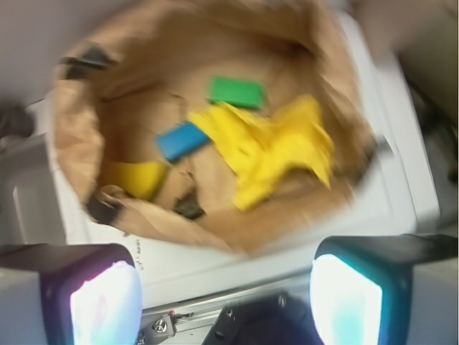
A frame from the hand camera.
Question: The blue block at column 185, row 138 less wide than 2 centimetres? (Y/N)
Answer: N.

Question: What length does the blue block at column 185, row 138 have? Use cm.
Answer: Around 5.1 centimetres.

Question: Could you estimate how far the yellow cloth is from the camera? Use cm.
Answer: Around 26.5 centimetres.

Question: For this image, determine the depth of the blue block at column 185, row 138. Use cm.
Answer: Around 27.1 centimetres.

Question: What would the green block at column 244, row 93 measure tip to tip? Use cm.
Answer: Around 6.3 centimetres.

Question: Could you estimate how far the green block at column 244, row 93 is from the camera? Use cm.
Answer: Around 27.6 centimetres.

